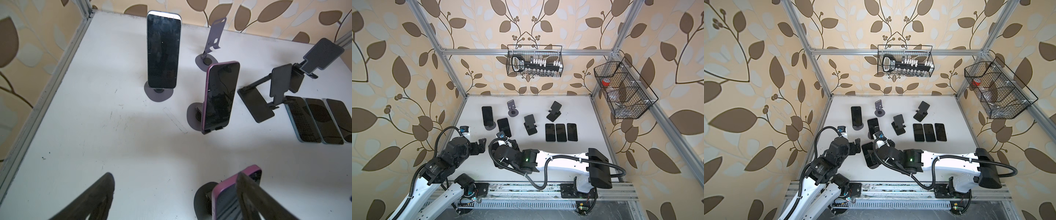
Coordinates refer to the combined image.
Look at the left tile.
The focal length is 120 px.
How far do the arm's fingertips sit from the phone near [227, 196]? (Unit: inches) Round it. 3
